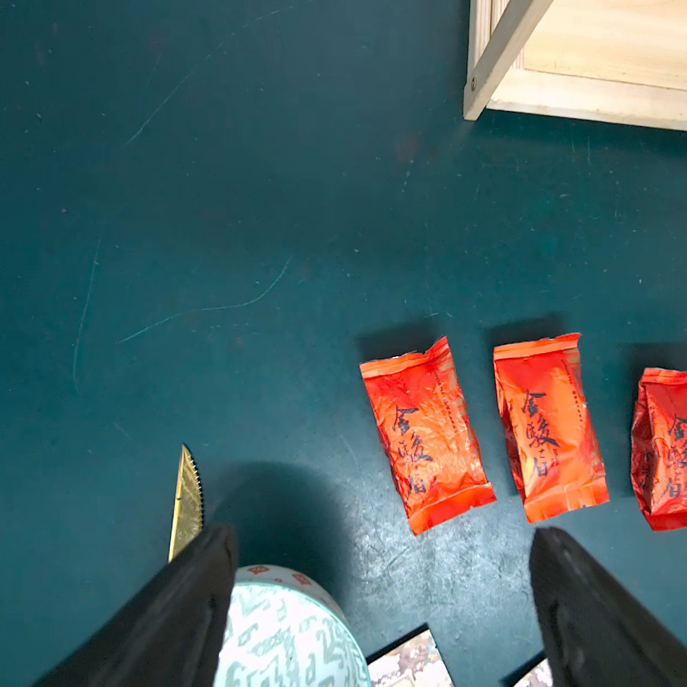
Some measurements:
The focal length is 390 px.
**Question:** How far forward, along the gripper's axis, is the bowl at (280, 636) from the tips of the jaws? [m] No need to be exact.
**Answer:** 0.06

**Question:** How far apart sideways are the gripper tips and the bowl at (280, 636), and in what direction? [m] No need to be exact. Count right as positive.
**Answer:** -0.06

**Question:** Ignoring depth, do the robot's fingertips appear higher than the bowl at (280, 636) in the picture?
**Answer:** yes

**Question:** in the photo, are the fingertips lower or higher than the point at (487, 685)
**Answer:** higher

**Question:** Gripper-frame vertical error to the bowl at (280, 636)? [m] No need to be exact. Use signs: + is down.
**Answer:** +0.16

